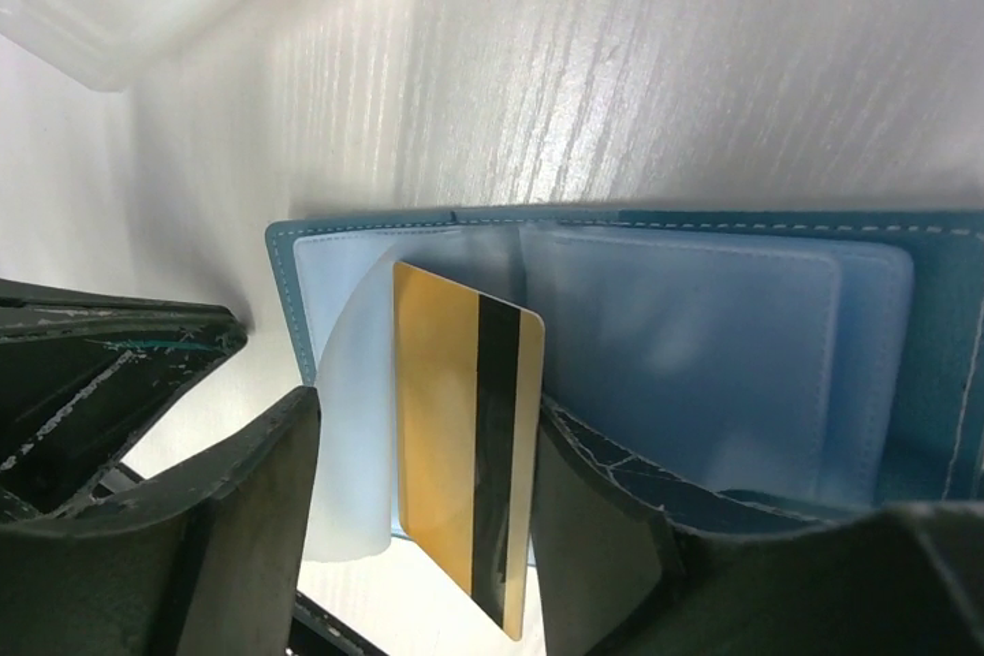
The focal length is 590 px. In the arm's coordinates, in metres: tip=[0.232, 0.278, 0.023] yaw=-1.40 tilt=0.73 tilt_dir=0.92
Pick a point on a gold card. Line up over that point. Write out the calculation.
Gold card: at (466, 338)
Where the gripper would land: (415, 396)
Error right in the picture ≈ 0.016 m
Error up in the picture ≈ 0.021 m
Picture right, in the arm's axes = (cos(yaw), sin(yaw)) = (cos(-1.40), sin(-1.40)) = (0.170, -0.985)
Picture up, in the arm's axes = (-sin(yaw), cos(yaw)) = (0.985, 0.170)
Move = error right * picture right + error up * picture up = 0.016 * (0.170, -0.985) + 0.021 * (0.985, 0.170) = (0.023, -0.012) m
Goal = tip + move = (0.232, 0.278) + (0.023, -0.012) = (0.255, 0.266) m
Distance to move = sqrt(0.023^2 + (-0.012)^2) = 0.026 m
Lined up before moving (within 0.02 m)? 0.026 >= 0.02, so no
